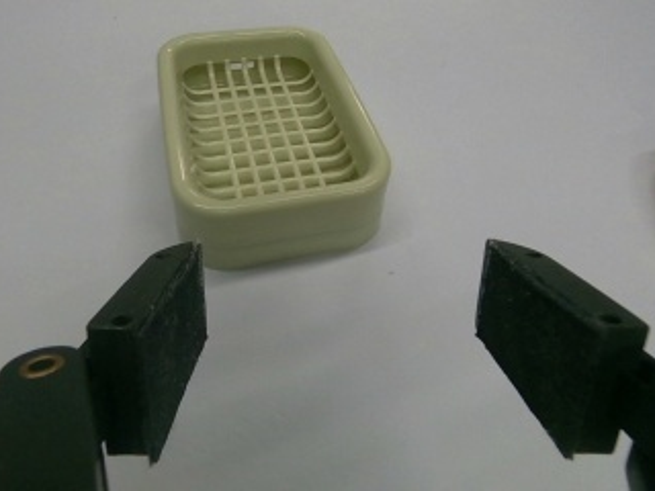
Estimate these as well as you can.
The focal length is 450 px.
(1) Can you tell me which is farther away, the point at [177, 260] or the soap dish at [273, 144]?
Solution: soap dish at [273, 144]
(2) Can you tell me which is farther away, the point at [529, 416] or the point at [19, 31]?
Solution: point at [19, 31]
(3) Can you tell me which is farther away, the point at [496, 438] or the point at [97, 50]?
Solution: point at [97, 50]
